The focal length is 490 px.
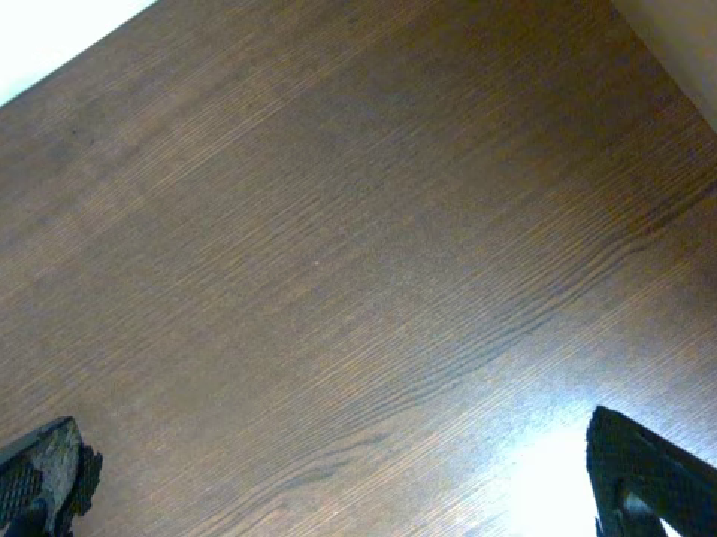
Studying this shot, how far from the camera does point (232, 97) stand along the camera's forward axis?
0.410 metres

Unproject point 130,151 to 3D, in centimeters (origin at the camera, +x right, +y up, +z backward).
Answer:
(-19.7, 10.2, -40.2)

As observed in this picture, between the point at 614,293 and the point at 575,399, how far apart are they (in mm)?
92

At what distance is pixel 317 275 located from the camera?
15.81 inches

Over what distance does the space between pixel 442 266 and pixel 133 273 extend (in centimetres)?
25.9

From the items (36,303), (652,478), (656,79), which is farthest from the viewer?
(656,79)

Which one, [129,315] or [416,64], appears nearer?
[129,315]

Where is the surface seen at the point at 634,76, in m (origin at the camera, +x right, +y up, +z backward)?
(0.232, 0.163, -0.429)

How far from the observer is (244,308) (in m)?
0.396

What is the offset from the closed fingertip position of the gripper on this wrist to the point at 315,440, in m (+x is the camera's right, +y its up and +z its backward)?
(-0.026, -0.105, -0.296)

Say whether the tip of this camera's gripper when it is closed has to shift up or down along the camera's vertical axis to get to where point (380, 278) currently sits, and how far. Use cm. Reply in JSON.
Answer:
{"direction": "up", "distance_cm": 2.7}

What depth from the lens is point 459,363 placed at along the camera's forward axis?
1.317 ft

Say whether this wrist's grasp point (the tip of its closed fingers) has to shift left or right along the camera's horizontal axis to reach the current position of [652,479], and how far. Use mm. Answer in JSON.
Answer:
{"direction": "right", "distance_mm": 54}

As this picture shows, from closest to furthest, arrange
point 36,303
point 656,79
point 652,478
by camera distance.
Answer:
point 652,478, point 36,303, point 656,79

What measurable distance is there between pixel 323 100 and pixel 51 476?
0.384 m

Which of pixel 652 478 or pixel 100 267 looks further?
pixel 100 267

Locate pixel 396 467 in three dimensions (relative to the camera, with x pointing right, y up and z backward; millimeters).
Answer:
(30, -160, -392)

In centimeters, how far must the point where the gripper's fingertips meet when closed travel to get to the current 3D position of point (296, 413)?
31.1

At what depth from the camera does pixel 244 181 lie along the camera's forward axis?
405 millimetres

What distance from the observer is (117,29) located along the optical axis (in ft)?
1.348

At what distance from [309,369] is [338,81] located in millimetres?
246

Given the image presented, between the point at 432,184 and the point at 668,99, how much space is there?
0.212 m

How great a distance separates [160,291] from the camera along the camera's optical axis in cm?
39.3

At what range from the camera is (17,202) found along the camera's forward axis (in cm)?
39.3

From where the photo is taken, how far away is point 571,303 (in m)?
0.410

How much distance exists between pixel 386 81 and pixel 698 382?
1.158ft
